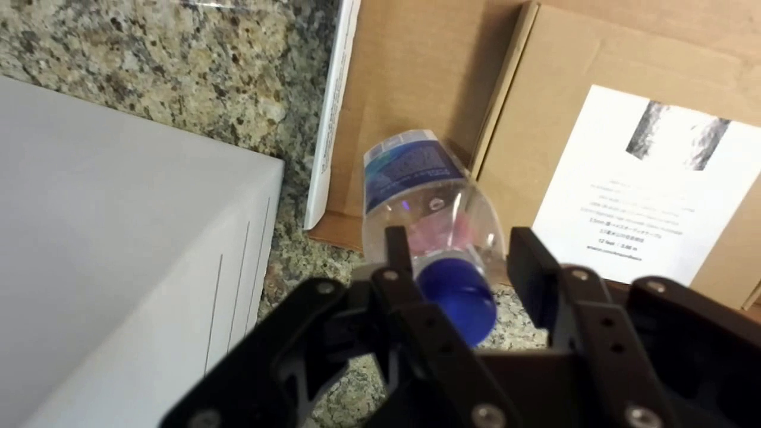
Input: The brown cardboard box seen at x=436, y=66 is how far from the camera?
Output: The brown cardboard box seen at x=436, y=66 lies at roughly 29.3 cm from the camera.
